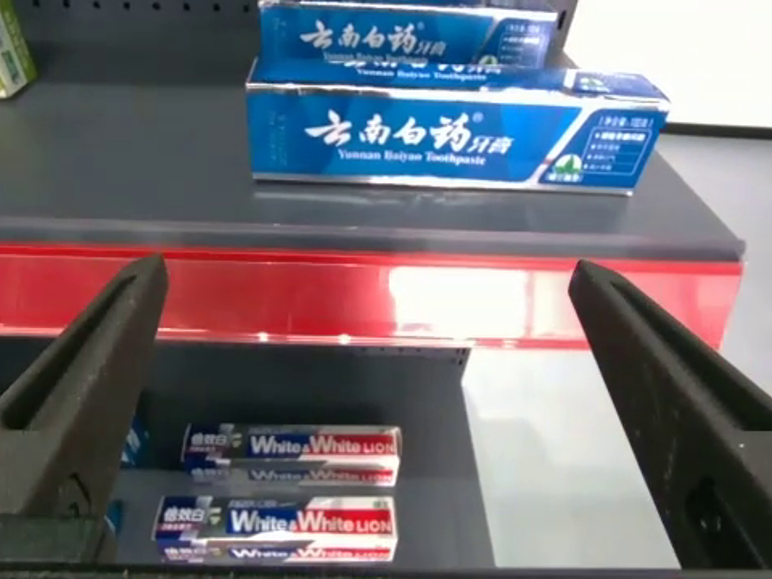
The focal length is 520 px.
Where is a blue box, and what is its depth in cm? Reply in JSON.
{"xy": [431, 126], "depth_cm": 22.6}
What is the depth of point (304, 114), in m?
0.225
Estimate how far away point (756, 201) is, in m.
2.144
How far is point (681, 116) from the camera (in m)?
2.836
